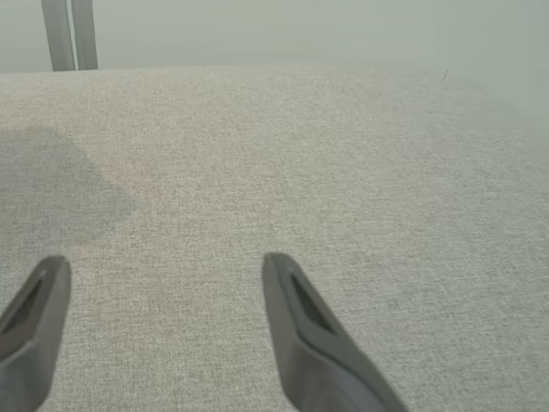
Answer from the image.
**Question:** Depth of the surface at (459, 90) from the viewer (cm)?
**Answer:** Around 51.5 cm.

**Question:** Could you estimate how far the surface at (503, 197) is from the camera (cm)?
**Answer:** Around 36.1 cm.

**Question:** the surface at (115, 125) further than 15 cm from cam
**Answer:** Yes.

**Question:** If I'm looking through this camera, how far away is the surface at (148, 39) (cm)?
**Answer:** Around 76.3 cm.

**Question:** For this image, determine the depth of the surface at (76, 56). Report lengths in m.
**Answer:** Around 0.742 m.

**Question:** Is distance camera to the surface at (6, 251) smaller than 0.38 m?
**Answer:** Yes.

